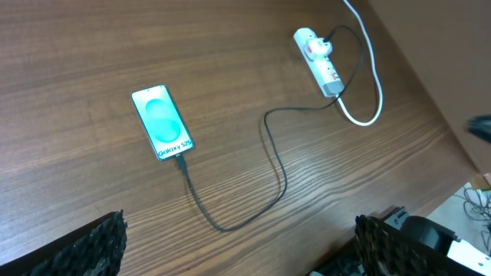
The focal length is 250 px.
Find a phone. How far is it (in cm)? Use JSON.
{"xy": [169, 137], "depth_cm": 46.4}
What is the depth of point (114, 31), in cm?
51.1
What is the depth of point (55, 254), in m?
0.061
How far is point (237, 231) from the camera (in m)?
0.455
